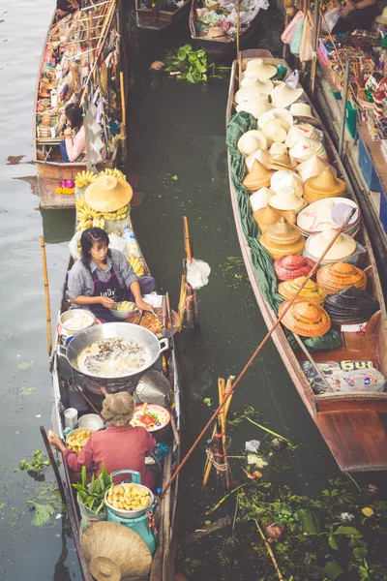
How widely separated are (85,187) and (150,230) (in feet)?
4.04

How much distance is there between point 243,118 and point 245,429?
426cm

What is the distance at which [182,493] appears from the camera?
550 centimetres

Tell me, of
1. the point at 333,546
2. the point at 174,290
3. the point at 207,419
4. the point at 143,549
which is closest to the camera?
the point at 143,549

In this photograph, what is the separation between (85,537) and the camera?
3998 millimetres

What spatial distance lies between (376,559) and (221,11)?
34.6 feet

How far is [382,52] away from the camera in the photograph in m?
8.49

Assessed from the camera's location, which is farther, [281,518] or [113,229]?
[113,229]

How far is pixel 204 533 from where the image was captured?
5.22m

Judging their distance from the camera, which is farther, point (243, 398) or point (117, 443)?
point (243, 398)

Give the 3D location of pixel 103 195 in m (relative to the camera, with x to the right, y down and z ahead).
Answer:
(-0.91, -0.95, 7.09)

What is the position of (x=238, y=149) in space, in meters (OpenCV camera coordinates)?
(0.53, -1.67, 8.40)

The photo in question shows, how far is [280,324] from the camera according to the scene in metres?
6.02

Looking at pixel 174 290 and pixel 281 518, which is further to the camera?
pixel 174 290

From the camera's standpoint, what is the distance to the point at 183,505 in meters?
5.41

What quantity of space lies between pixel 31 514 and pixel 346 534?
2.35 meters

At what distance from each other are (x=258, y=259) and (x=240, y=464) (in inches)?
78.7

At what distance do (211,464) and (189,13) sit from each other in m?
11.0

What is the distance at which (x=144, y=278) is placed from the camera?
21.1 feet

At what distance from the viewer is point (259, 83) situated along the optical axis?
9.38 metres

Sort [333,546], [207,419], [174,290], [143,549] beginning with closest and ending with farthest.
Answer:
[143,549], [333,546], [207,419], [174,290]

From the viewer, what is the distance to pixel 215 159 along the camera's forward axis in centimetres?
1010

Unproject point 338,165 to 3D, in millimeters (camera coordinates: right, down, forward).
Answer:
(1663, -1441, 8148)
